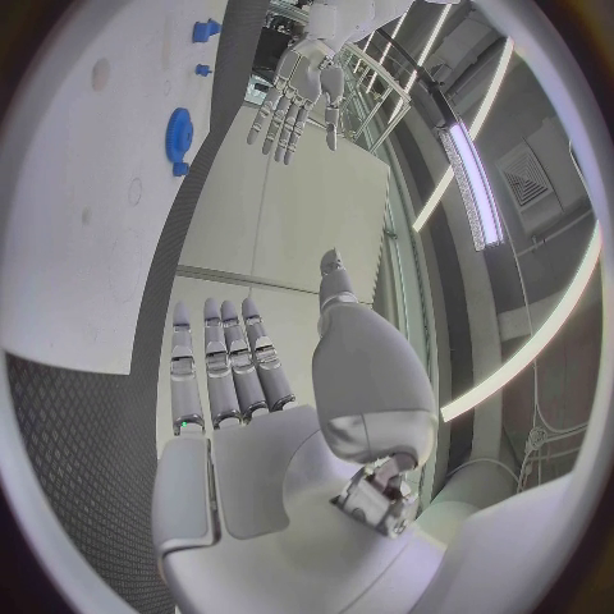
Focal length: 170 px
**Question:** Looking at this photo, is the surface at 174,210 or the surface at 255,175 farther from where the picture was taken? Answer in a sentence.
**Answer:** Out of the surface at 174,210 and the surface at 255,175, the one further from the camera is the surface at 255,175.

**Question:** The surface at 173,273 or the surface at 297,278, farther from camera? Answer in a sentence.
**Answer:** Seen from the camera, of the surface at 173,273 and the surface at 297,278 the further one is the surface at 297,278.

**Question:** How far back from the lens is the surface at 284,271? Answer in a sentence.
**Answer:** The distance between the lens and the surface at 284,271 is 102.5 cm.

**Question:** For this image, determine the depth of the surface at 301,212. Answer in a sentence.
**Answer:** By my estimate, the surface at 301,212 is 101.7 cm from the camera.

